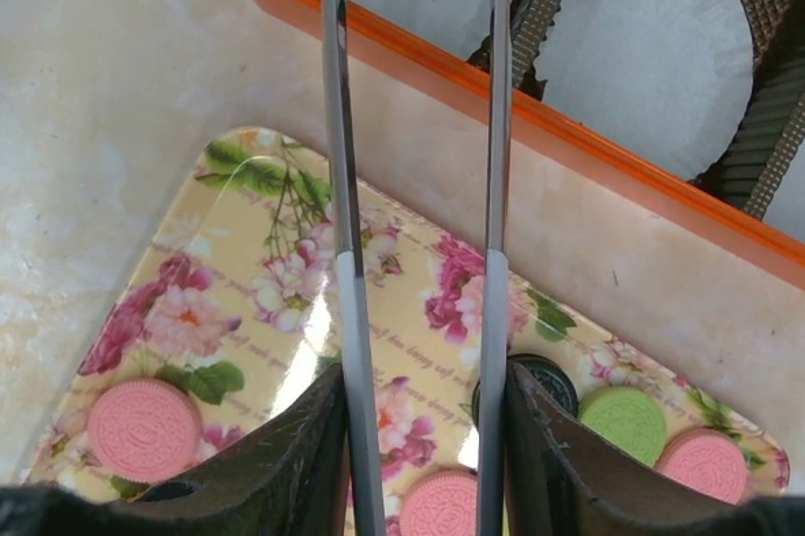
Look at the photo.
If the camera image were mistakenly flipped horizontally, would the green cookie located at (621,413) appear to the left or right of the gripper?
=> left
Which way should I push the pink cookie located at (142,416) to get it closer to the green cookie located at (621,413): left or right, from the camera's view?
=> right
